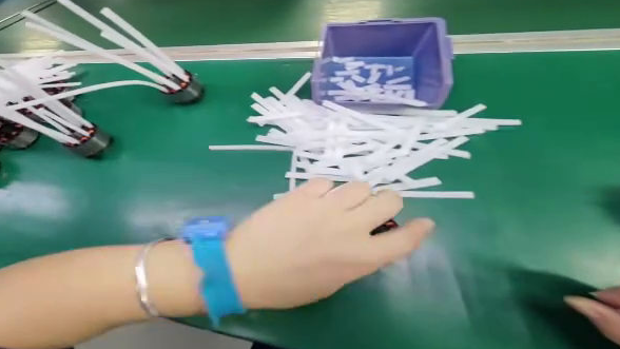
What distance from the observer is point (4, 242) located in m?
0.352

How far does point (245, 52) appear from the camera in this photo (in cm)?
41.5

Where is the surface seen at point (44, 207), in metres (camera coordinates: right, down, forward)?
(-0.328, 0.063, 0.364)

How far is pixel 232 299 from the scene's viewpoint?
0.200m

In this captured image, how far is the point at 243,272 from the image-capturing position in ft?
0.688

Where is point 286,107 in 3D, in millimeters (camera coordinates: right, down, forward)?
(-25, -100, 375)

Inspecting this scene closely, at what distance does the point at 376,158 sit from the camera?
1.156 feet

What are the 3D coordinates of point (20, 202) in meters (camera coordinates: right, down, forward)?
(-0.360, 0.056, 0.356)

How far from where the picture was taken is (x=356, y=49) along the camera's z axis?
40.6 cm

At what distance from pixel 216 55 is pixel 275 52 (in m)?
0.080

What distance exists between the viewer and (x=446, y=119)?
0.377 m

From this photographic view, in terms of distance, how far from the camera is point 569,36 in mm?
436

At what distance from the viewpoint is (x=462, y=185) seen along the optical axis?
14.08 inches
